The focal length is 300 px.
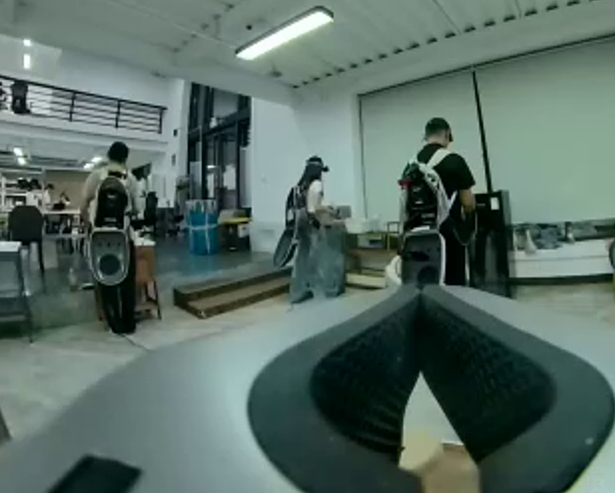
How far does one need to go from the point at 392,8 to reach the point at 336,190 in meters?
2.601

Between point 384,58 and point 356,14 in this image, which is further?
point 384,58

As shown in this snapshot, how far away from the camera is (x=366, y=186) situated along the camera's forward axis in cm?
415.4

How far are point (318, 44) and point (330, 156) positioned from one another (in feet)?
5.469

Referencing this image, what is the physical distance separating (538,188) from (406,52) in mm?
2421

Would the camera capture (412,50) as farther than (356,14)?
Yes

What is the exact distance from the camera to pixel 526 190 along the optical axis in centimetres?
276.3

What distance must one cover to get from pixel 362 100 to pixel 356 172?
3.495 feet

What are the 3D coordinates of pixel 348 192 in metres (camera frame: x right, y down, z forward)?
(0.551, -0.738, 4.202)

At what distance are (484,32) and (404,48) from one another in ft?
3.418

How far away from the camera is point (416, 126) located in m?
3.465

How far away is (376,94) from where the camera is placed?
374.5 centimetres

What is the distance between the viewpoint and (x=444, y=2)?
6.683 feet

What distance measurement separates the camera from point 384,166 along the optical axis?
390.1 centimetres

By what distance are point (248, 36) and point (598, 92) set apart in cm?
399.5

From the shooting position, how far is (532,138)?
101.01 inches

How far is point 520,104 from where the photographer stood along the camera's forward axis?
100.13 inches

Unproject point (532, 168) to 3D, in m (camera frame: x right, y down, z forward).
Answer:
(2.475, -0.744, 2.655)

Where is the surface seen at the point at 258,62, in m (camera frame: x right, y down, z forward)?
(-0.741, -2.190, 3.390)

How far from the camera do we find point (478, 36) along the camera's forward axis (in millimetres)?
2482
